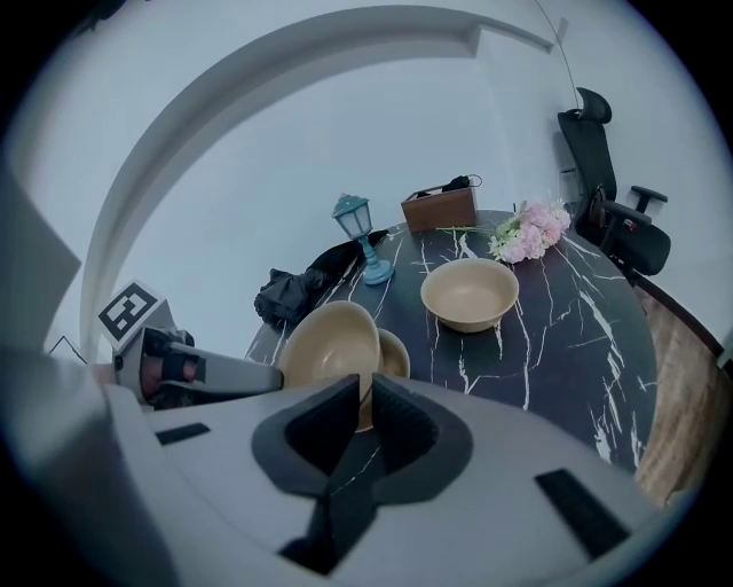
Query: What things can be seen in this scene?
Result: There are beige bowls, a blue lantern-style lamp, a brown box, pink flowers, a black umbrella-like bundle, a dark marbled table, an office chair and a gripper.
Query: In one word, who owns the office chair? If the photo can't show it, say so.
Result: Unknown
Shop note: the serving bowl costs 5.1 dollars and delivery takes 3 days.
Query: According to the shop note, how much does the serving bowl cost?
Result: 5.1 dollars
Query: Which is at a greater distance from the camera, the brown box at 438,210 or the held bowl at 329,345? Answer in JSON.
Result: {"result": "brown box"}
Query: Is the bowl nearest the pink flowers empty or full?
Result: It is empty.
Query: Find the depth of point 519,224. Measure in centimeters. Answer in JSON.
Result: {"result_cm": 22.3}
